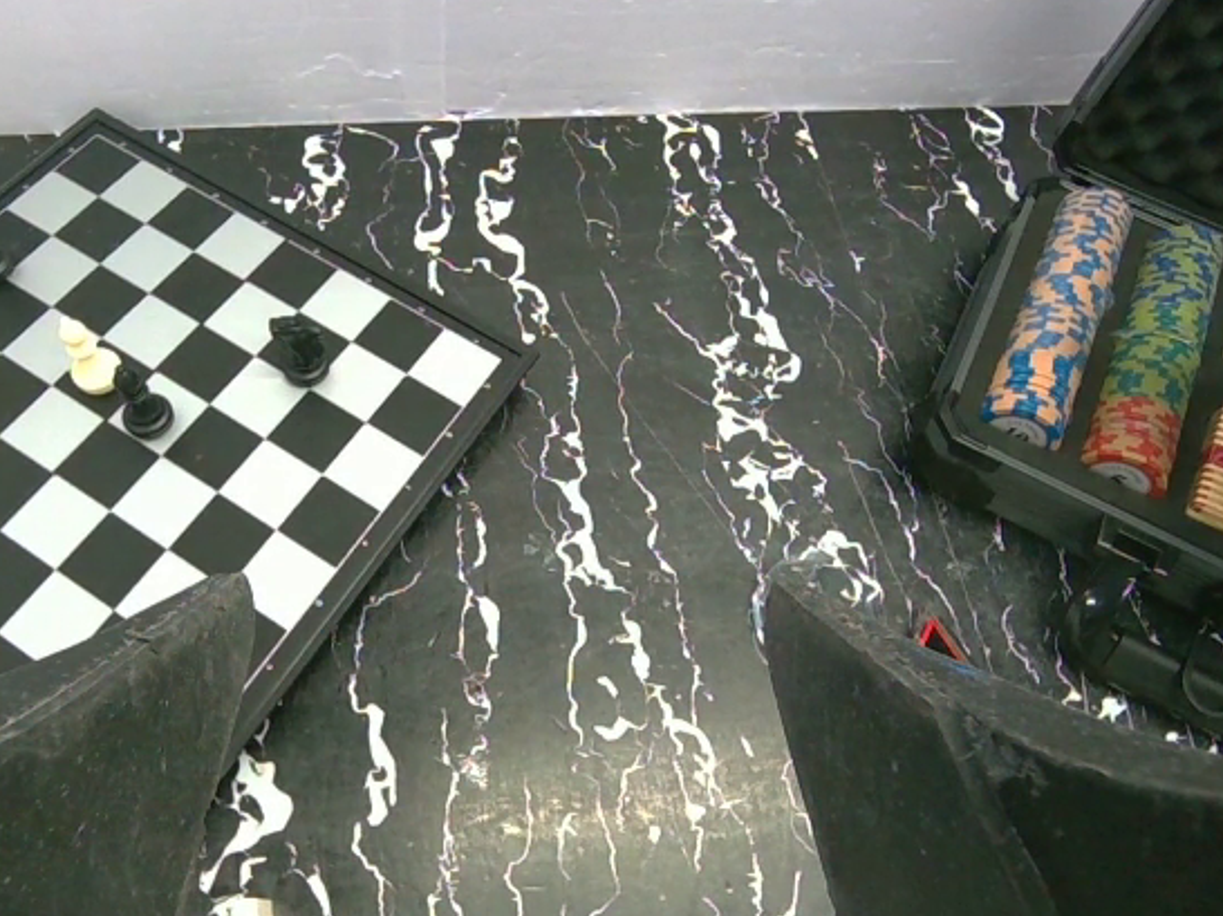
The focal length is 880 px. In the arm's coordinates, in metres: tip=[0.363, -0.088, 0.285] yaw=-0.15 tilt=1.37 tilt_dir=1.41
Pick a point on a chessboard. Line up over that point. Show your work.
Chessboard: at (1, 525)
Going straight down, the gripper lands at: (465, 821)
Error right in the picture ≈ -0.222 m
Error up in the picture ≈ 0.123 m
Picture right, in the arm's axes = (cos(yaw), sin(yaw)) = (cos(-0.15), sin(-0.15)) = (0.989, -0.149)
Picture up, in the arm's axes = (-sin(yaw), cos(yaw)) = (0.149, 0.989)
Move = error right · picture right + error up · picture up = -0.222 · (0.989, -0.149) + 0.123 · (0.149, 0.989) = (-0.201, 0.155) m
Target = tip + move = (0.363, -0.088) + (-0.201, 0.155) = (0.162, 0.067) m
Length of the move = √((-0.201)² + 0.155²) = 0.254 m
Lined up to begin with (within 0.02 m)? 0.254 ≥ 0.02, so no
